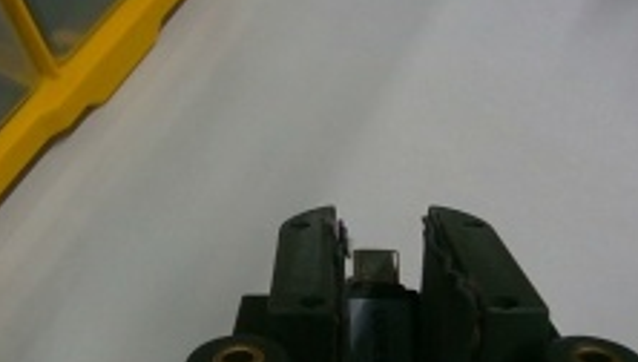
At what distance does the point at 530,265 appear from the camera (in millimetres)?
262

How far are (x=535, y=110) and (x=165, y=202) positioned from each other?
18.4 cm

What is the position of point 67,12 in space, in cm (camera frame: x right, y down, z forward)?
(-11.3, -7.5, 28.9)

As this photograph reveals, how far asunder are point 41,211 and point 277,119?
11.7 centimetres

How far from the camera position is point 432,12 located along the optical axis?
0.352m

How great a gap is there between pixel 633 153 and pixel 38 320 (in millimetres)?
276

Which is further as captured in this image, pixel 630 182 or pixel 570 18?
pixel 570 18

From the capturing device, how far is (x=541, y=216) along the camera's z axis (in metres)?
0.276

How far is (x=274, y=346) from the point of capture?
2.89 inches

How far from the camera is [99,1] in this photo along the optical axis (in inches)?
12.03

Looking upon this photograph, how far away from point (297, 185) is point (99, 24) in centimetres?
12.6

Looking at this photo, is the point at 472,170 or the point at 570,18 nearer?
the point at 472,170

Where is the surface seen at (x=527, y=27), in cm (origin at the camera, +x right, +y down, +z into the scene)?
(11.2, -8.2, 34.4)

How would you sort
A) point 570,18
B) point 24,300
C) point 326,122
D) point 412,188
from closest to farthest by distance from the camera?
point 24,300, point 412,188, point 326,122, point 570,18

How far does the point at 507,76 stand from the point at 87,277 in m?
0.225

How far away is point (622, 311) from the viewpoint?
0.818ft

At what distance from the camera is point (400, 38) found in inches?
13.43

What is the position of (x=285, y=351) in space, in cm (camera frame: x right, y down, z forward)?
(-0.4, 2.0, 7.3)

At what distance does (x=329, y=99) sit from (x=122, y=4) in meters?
0.114

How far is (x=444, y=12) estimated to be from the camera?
1.156 feet

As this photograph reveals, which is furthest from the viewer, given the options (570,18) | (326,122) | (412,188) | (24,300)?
(570,18)

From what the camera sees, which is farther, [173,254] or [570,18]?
[570,18]

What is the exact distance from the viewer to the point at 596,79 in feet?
1.057
